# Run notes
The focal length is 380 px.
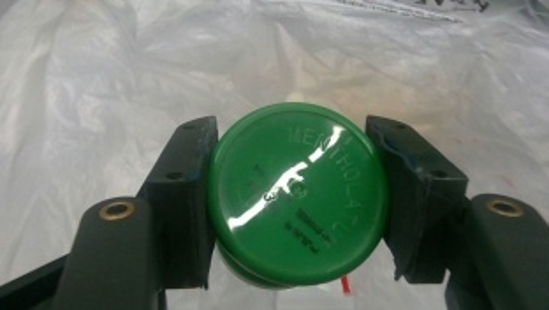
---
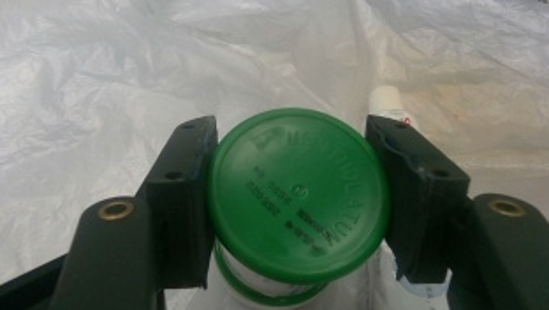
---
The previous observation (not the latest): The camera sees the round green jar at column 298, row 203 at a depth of 0.075 m.
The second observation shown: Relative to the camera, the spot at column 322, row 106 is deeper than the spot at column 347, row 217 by 0.097 m.
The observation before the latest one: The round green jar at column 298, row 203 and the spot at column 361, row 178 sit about 0.014 m from each other.
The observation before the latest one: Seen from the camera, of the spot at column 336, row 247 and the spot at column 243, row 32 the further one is the spot at column 243, row 32.
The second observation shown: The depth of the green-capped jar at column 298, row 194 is 0.076 m.
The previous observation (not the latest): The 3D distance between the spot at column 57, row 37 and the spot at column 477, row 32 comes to 0.329 m.
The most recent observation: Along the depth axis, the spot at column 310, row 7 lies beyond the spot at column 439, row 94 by 0.035 m.
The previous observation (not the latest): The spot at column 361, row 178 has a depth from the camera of 0.078 m.
